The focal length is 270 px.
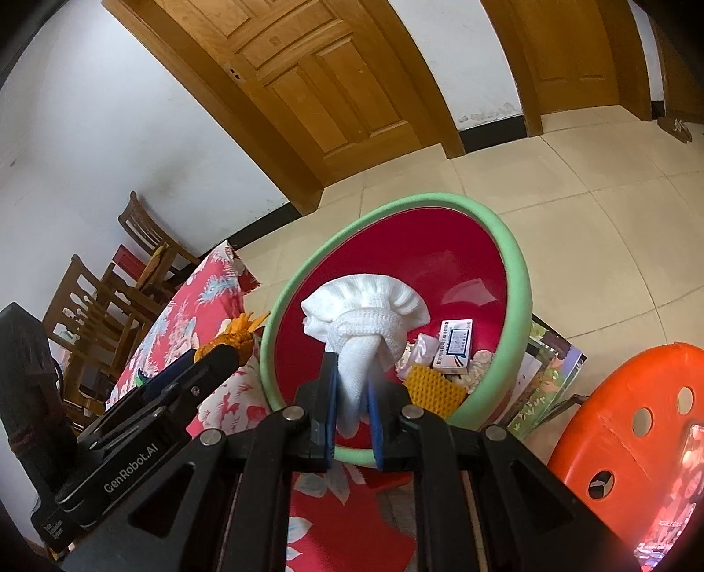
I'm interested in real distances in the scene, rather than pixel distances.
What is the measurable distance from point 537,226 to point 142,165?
2.150 m

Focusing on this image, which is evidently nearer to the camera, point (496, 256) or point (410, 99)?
point (496, 256)

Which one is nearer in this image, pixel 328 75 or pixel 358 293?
pixel 358 293

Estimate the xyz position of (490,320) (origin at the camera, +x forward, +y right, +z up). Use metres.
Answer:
(0.347, 0.200, -0.041)

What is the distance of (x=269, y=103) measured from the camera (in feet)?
3.845

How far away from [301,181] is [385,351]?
1.529 meters

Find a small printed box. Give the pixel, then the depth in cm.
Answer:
(455,347), 35.8 cm

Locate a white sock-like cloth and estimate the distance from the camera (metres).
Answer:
(364, 308), 0.123 metres

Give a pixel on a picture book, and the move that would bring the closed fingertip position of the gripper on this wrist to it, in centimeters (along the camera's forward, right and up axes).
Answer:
(549, 378), offset (17.0, 28.9, -8.9)

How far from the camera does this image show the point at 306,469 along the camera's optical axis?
66 millimetres

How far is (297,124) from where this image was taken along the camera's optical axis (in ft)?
4.206

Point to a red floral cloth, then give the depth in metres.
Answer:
(198, 308), 0.365 metres

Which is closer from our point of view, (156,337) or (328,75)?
(156,337)

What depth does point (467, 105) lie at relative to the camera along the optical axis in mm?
906

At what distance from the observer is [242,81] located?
3.430 ft

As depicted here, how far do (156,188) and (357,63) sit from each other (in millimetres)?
1480

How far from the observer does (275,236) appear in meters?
1.643

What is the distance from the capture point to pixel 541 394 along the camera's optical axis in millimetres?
296

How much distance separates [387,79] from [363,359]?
1421 mm

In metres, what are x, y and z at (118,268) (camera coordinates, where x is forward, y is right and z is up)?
(1.840, -2.170, 0.218)

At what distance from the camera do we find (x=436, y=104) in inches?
36.57

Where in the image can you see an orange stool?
(634, 422)
